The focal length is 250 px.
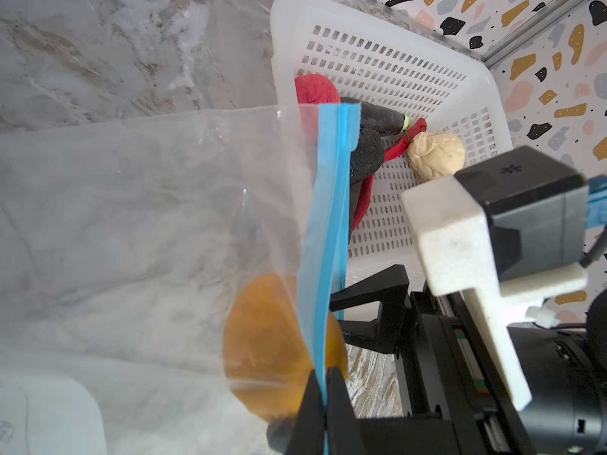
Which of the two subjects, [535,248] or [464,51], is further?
[464,51]

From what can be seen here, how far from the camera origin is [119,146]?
0.241 m

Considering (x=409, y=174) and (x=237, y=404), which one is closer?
(x=237, y=404)

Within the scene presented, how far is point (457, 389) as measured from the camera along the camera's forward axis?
0.095 m

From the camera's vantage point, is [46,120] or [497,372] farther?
[46,120]

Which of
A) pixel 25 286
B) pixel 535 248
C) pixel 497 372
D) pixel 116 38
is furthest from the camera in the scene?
pixel 116 38

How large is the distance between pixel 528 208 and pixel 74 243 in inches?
11.20

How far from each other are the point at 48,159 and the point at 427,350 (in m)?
0.296

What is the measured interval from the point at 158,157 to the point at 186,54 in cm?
11.1

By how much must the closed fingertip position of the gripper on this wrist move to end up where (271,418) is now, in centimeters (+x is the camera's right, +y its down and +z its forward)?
(-2.2, 3.0, 2.9)

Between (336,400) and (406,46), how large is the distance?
34.7 centimetres

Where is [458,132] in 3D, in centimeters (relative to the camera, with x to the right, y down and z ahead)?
(24.8, -14.0, 39.5)

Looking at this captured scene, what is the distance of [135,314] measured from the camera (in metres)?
0.223

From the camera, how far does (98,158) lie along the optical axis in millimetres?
233

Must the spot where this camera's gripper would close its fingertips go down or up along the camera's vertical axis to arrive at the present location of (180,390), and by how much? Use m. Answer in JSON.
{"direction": "down", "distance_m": 0.078}

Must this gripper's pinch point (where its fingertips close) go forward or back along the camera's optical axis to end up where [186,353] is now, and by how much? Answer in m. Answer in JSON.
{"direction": "forward", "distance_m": 0.141}

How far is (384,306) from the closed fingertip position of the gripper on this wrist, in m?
0.082

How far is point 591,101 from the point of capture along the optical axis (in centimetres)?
47.7

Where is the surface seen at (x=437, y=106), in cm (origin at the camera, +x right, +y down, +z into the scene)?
(21.4, -17.8, 39.8)

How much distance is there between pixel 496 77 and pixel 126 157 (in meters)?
0.799

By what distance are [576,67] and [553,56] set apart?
0.053 metres

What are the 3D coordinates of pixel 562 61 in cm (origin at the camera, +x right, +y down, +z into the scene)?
(54.4, -32.6, 51.2)

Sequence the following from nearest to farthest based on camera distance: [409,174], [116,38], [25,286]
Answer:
1. [25,286]
2. [116,38]
3. [409,174]

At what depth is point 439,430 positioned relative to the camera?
0.084m

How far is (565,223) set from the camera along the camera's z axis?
7.0 cm

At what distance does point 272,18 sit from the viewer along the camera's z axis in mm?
210

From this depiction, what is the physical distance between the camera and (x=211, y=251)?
0.257m
